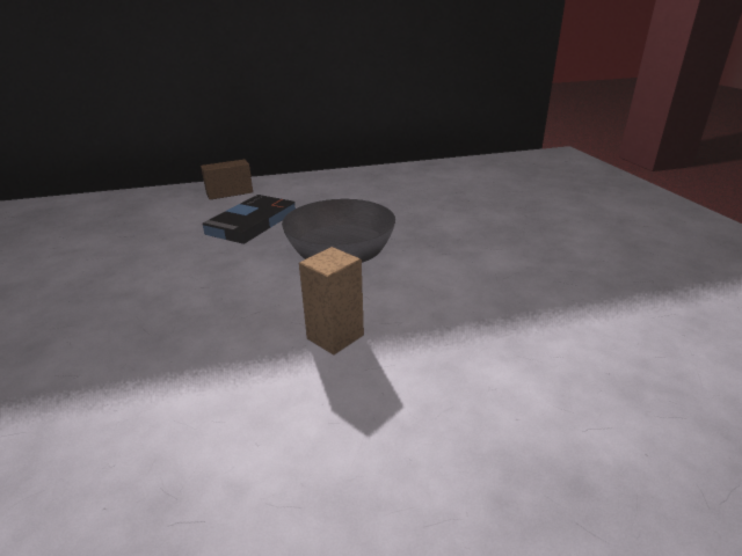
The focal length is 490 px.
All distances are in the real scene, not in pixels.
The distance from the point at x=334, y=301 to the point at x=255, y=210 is 10.6 inches.
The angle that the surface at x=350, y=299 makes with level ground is 90 degrees.
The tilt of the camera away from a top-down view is 60 degrees.
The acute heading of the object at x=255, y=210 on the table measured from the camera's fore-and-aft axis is 28 degrees.
